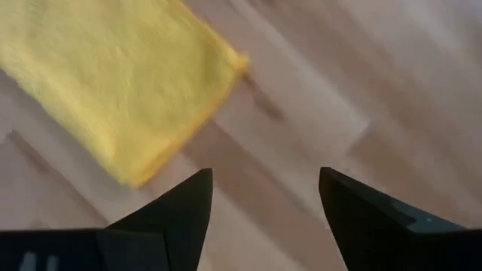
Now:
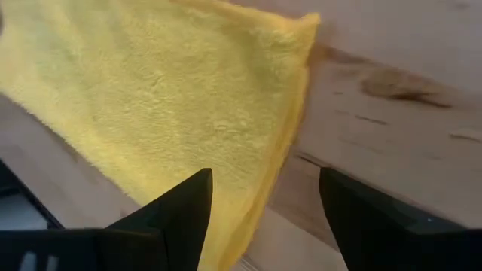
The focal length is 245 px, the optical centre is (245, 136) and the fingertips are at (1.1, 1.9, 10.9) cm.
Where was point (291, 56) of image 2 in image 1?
[230, 71]
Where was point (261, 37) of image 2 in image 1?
[219, 55]
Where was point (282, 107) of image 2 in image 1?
[214, 94]
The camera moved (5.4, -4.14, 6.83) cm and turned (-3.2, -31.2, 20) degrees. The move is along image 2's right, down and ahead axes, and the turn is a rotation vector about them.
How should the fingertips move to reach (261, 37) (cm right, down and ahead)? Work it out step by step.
Match in image 1: (219, 55)
Lens distortion: small
Without the rotation = (219, 55) rotated by (3.2, 31.2, -20) degrees = (325, 24)
Parallax in x = 325 − 261 = 64 px
Pixels from centre = 325 − 245 = 80 px
Depth = (focal length × move right − pixels from centre × move ahead) ÷ parallax = (245 × 5.4 − 80 × 6.83) ÷ 64 = (1323 − 546.4) ÷ 64 = 776.6 ÷ 64 = 12.1 cm
Right of the camera = (x − centre x) × depth ÷ focal length = (261 − 245) × 12.1 ÷ 245 = 0.8 cm
Down from the camera = (y − centre y) × depth ÷ focal length = (37 − 136) × 12.1 ÷ 245 = -4.9 cm
From the fingertips = (right, down, depth) − fingertips = (0.8, -4.9, 12.1) − (1.1, 1.9, 10.9) = (-0.3, -6.8, 1.2) cm
Between the fingers? no
